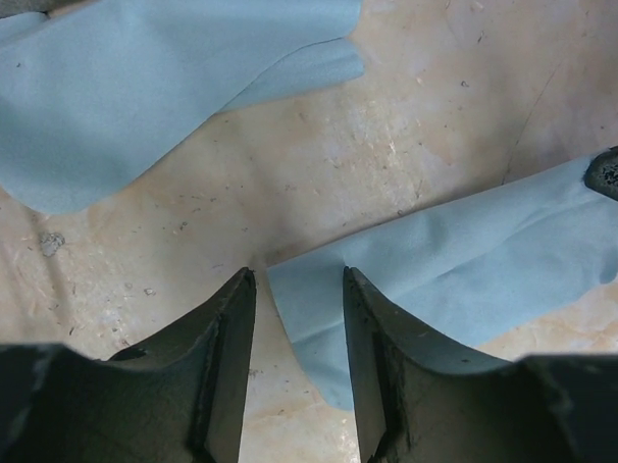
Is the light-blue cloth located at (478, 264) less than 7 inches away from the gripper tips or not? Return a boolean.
True
